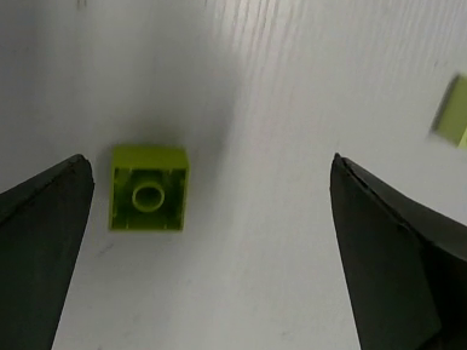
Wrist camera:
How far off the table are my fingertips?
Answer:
66 mm
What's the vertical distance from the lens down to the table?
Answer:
198 mm
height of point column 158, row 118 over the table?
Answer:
0 mm
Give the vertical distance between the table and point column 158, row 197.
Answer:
18 mm
